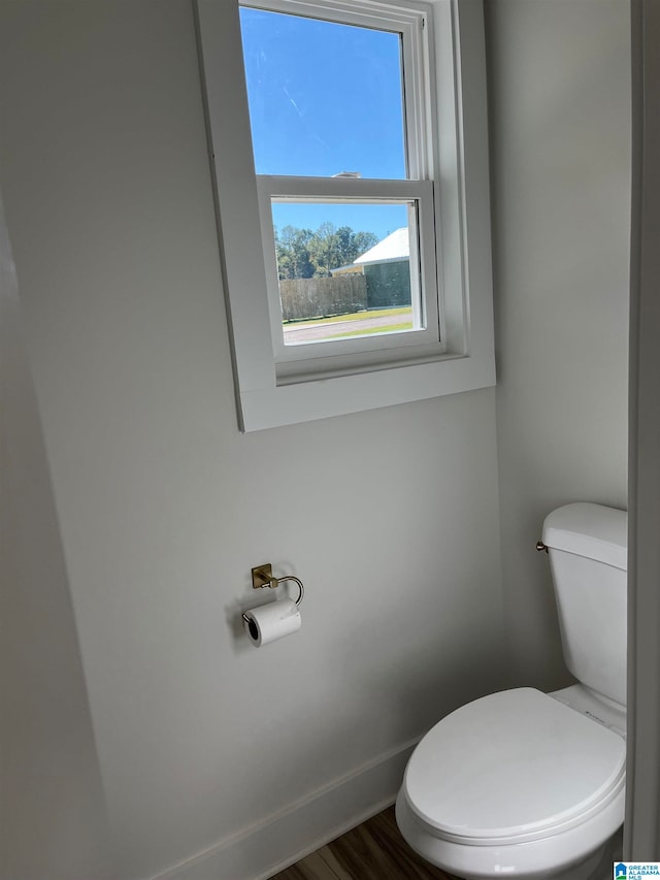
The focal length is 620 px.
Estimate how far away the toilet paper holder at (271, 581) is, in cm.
144.4
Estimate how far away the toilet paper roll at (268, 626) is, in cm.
138.4
